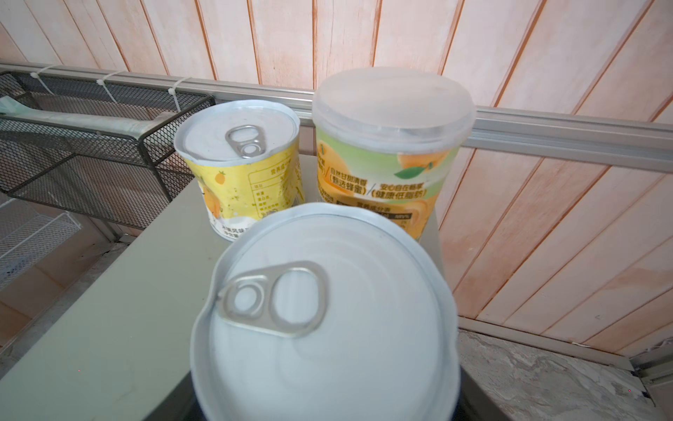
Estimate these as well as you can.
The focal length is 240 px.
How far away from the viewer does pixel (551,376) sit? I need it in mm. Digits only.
406

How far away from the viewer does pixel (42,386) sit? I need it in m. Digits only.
0.107

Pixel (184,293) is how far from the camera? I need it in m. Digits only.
0.138

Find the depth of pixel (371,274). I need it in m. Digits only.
0.075

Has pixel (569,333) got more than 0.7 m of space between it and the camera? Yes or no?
no

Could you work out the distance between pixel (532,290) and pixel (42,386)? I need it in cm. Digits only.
58.7

